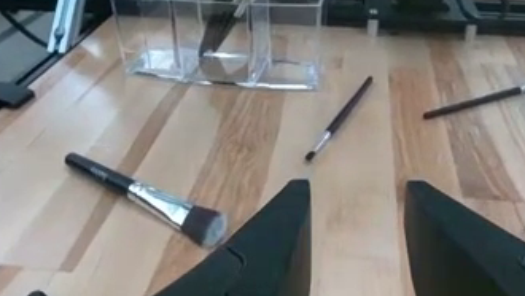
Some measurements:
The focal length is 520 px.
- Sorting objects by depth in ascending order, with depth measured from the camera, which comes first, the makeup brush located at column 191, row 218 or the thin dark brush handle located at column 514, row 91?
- the makeup brush
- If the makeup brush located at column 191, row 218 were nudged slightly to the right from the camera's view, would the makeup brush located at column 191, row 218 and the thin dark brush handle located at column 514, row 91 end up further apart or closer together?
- closer together
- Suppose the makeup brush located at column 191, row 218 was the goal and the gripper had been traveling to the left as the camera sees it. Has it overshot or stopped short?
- stopped short
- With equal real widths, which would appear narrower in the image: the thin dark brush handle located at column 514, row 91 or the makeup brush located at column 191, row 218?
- the thin dark brush handle
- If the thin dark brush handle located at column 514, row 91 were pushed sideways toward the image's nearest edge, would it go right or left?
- right
